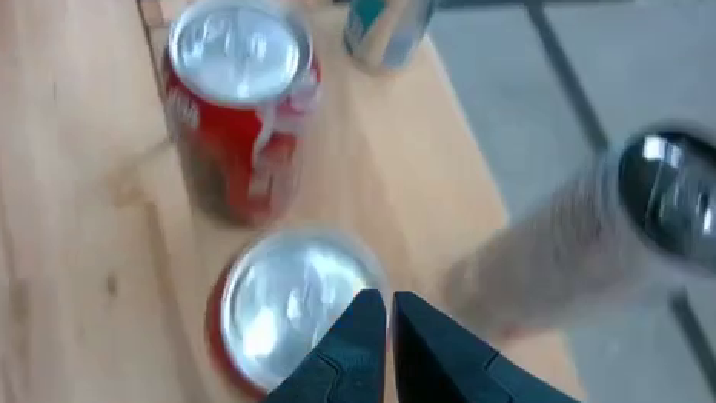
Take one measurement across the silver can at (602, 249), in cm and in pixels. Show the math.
Real size: about 4.6 cm
Opposite edges: (580, 173), (616, 297)
Size in pixels = sqrt((616 - 580)^2 + (297 - 173)^2) = 129 px
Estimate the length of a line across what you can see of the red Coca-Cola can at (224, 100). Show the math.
Real size: about 5.5 cm
Opposite edges: (165, 87), (307, 119)
Size in pixels = sqrt((307 - 165)^2 + (119 - 87)^2) = 146 px
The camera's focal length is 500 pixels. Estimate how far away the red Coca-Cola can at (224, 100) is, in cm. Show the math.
Distance = focal length * real size / size in pixels = 500 * 5.5 / 146 = 18.8 cm
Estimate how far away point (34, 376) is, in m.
0.37
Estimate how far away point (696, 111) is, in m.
1.82
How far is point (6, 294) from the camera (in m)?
0.39
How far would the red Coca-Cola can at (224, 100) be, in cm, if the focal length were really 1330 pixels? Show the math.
Distance = focal length * real size / size in pixels = 1330 * 5.5 / 146 = 50.1 cm
